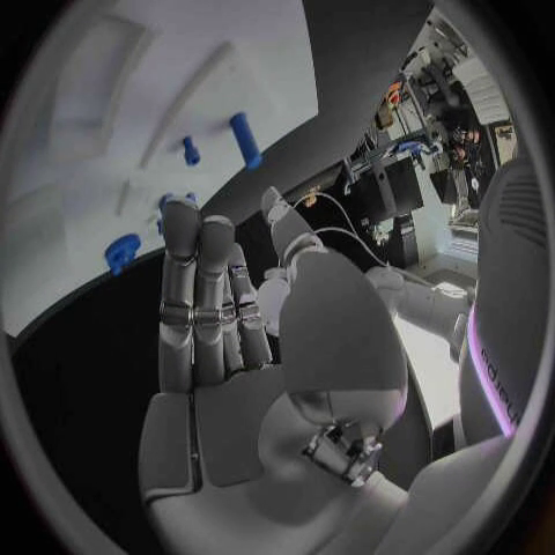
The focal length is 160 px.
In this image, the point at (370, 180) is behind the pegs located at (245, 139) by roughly 77.3 cm.
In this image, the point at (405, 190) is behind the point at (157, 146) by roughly 63.8 cm.
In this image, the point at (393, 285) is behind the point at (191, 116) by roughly 24.4 cm.
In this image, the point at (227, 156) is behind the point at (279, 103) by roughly 4.9 cm.
